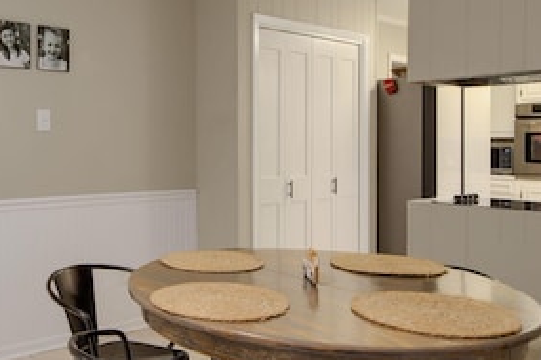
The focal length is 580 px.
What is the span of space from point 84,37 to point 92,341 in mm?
2253

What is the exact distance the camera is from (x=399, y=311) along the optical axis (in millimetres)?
1783

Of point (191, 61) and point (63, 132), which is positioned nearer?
point (63, 132)

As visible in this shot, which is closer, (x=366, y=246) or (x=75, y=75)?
(x=75, y=75)

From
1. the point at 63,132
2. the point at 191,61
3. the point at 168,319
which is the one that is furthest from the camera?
the point at 191,61

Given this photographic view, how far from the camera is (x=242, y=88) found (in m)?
3.98

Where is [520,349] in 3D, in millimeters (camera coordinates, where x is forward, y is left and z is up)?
(1721, -620, -432)

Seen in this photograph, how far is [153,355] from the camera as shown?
7.65 feet

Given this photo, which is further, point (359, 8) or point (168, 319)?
point (359, 8)

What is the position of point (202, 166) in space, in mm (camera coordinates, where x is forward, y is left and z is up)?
(4235, 504, 99)

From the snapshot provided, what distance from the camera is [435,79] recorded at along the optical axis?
3523 millimetres

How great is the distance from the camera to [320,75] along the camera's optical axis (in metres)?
4.62

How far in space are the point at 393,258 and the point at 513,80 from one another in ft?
4.72

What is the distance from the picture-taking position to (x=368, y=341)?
155cm

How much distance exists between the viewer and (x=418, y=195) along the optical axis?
16.1 ft

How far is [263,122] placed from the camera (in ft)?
13.7

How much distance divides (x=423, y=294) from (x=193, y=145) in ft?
8.45

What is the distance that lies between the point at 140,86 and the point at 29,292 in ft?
5.05

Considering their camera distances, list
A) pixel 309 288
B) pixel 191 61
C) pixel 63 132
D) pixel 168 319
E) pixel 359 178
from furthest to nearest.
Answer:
pixel 359 178 > pixel 191 61 > pixel 63 132 > pixel 309 288 > pixel 168 319

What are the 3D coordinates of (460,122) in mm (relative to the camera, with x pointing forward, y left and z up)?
(4498, -1280, 416)

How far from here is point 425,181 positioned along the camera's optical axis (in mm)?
4797

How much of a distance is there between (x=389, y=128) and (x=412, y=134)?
0.69 feet

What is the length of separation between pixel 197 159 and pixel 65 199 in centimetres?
112
